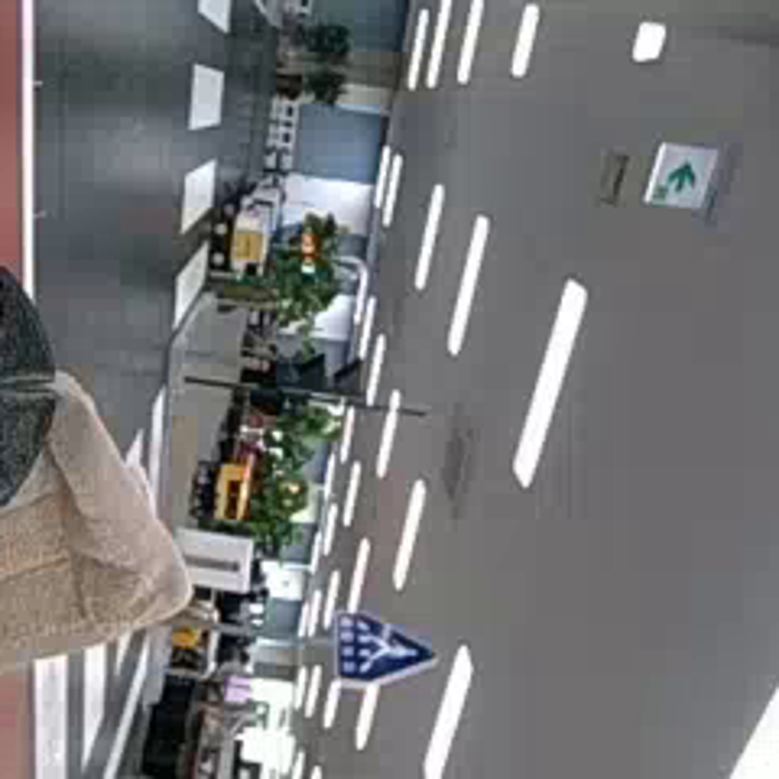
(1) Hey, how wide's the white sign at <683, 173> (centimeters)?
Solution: around 24.7 cm
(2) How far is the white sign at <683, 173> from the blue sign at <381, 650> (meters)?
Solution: around 2.422 m
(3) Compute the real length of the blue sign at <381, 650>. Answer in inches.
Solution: around 18.5 in
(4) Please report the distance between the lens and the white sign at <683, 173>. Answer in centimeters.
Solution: around 268.7 cm
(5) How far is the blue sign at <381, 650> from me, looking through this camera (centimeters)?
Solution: around 332.1 cm
